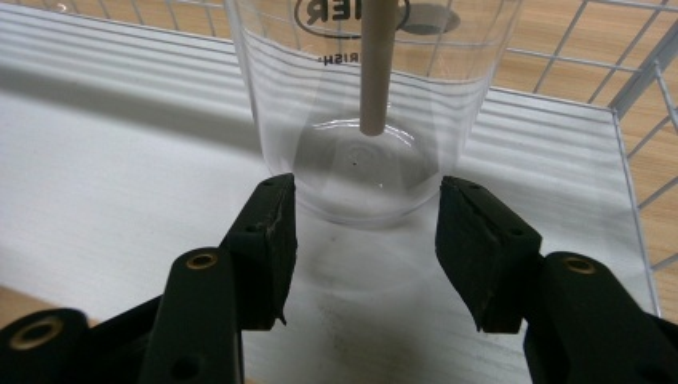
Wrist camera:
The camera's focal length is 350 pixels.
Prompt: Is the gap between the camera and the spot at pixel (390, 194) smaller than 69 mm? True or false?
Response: false

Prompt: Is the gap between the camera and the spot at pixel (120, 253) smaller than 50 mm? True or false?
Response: false

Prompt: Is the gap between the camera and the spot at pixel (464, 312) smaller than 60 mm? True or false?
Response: false

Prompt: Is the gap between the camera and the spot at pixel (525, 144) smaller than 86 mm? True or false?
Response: false

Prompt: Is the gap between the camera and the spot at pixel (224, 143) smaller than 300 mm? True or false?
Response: true

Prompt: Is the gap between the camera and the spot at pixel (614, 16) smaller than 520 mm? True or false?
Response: true

